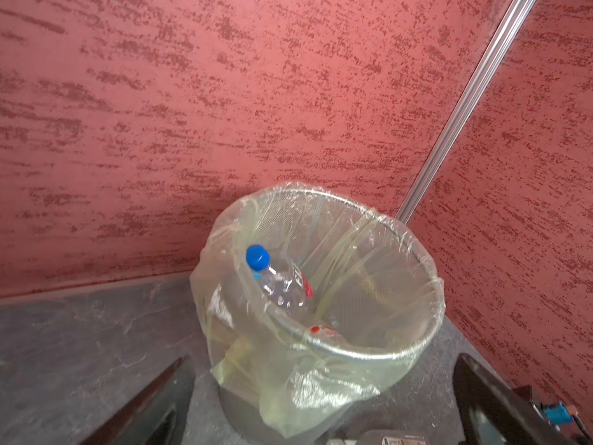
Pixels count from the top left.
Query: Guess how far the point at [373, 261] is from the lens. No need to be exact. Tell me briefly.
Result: 41 cm.
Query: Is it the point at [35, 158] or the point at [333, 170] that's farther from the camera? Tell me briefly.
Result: It's the point at [333, 170].
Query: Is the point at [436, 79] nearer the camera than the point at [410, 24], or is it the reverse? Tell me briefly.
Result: Looks like the point at [410, 24].
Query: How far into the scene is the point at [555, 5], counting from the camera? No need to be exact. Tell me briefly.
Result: It's 52 cm away.
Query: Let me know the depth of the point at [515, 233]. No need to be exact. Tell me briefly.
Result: About 60 cm from the camera.
